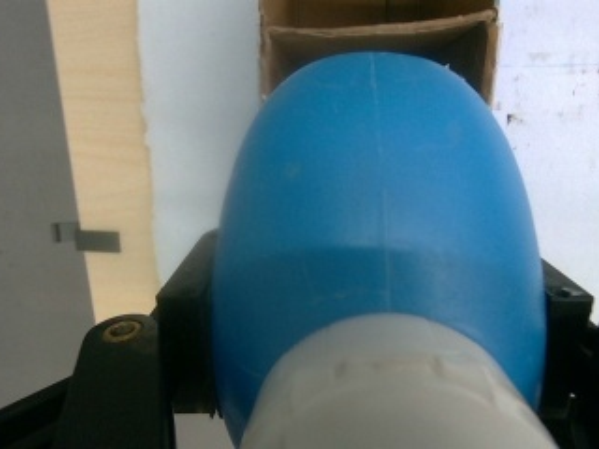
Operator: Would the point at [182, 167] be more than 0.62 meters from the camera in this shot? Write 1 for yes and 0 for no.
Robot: 0
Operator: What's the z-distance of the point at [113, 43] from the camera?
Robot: Estimated at 35.5 centimeters.
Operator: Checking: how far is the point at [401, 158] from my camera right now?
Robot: Roughly 7.1 centimeters.
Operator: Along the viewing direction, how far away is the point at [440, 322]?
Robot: Close to 6.3 centimeters.
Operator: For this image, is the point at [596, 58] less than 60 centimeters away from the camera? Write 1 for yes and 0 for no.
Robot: 1
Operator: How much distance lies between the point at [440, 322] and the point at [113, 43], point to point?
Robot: Just about 38.5 centimeters.
